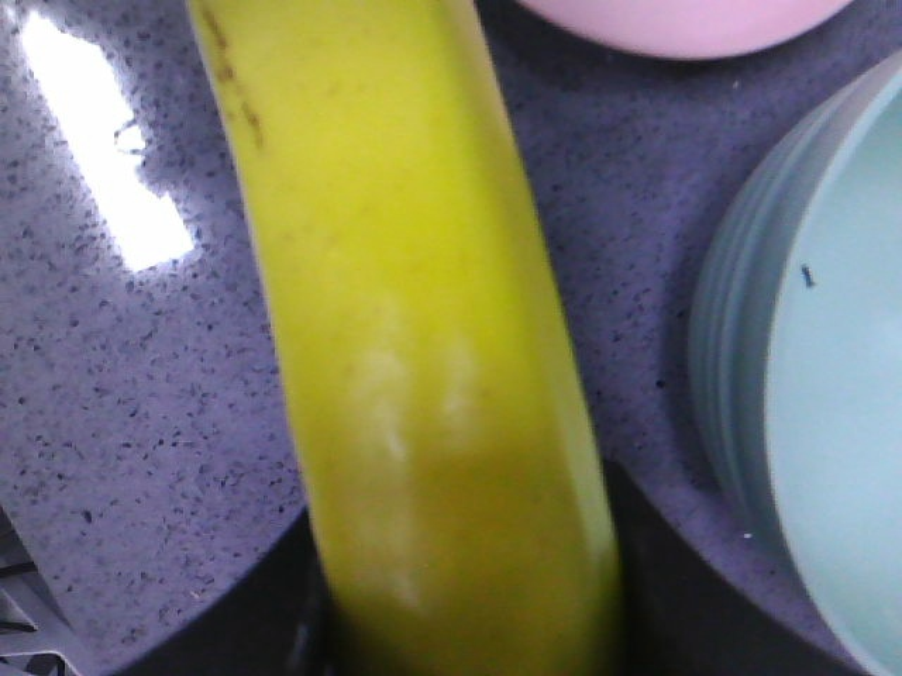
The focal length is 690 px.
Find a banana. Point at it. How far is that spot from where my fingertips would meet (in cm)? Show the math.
Where the fingertips would meet: pixel (460, 510), depth ≈ 11.7 cm
Banana: pixel (437, 404), depth ≈ 7.4 cm
Forward = object depth - fingertip depth = 7.4 - 11.7 = -4.3 cm
Right of the fingertips ≈ -0.3 cm
Down from the fingertips ≈ -2.3 cm
Total distance = sqrt(forward^2 + right^2 + down^2) = sqrt((-4.3)^2 + (-0.3)^2 + (-2.3)^2) = 4.9 cm
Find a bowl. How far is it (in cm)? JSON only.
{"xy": [775, 351], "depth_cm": 15.4}
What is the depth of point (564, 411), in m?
0.080
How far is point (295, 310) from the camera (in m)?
0.079
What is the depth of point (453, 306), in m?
0.075
